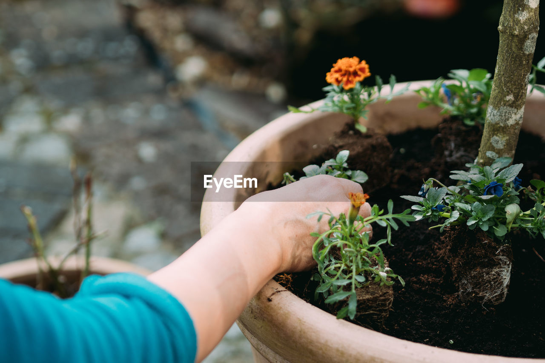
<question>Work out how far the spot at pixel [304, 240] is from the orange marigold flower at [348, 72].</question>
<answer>21 centimeters</answer>
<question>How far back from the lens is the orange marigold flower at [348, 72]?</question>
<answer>78 centimeters</answer>
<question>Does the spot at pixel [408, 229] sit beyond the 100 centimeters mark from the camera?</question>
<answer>no</answer>
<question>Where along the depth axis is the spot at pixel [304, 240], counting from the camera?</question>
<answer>69 centimeters</answer>
